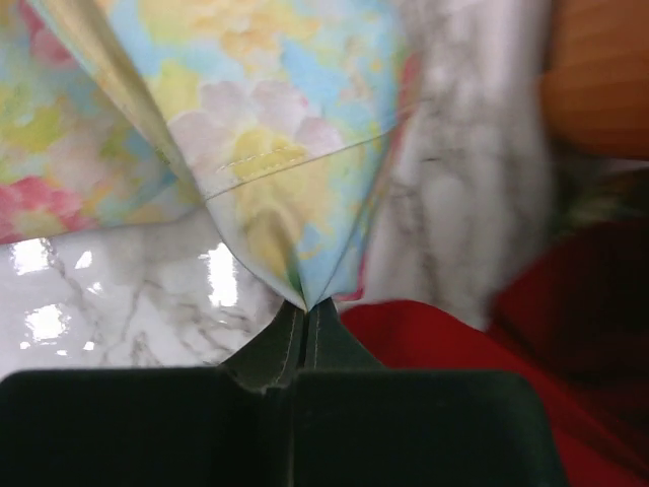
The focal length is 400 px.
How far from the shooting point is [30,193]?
0.580ft

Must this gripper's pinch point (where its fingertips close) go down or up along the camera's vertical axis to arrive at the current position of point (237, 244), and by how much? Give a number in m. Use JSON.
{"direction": "up", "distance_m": 0.020}

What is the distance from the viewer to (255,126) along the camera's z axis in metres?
0.116

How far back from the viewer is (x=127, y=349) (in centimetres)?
22.9

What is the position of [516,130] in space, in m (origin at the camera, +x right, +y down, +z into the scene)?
(0.149, -0.091, 0.310)

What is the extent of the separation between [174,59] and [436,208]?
0.738 ft

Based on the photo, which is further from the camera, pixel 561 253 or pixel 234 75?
pixel 561 253

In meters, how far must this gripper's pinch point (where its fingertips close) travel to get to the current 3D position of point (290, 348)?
0.059

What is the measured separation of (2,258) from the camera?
19.5 cm

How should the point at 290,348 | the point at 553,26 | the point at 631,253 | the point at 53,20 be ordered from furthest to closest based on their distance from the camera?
the point at 553,26, the point at 631,253, the point at 53,20, the point at 290,348

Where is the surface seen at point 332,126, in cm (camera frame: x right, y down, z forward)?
(0.2, -3.7, 12.4)

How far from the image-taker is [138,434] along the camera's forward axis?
31 mm

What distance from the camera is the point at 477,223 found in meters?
0.316

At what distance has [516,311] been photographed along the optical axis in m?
0.288

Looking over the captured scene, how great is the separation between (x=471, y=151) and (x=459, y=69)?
5.9cm

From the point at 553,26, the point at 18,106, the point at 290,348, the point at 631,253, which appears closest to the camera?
the point at 290,348

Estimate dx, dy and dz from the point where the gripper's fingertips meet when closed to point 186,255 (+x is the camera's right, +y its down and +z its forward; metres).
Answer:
(-0.076, -0.014, 0.082)

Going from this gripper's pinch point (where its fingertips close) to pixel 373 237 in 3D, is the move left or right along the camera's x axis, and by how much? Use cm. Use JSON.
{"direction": "right", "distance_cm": 3.9}

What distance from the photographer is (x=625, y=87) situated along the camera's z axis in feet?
0.791

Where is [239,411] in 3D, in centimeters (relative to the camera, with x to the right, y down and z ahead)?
(-1.0, 1.8, 4.4)

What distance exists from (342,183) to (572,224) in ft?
0.887

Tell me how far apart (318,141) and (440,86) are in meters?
0.190

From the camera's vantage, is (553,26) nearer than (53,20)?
No

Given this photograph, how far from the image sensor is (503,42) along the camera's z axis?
11.31 inches

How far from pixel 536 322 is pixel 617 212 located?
3.81 inches

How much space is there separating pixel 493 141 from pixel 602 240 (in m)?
0.104

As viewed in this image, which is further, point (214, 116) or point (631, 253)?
point (631, 253)
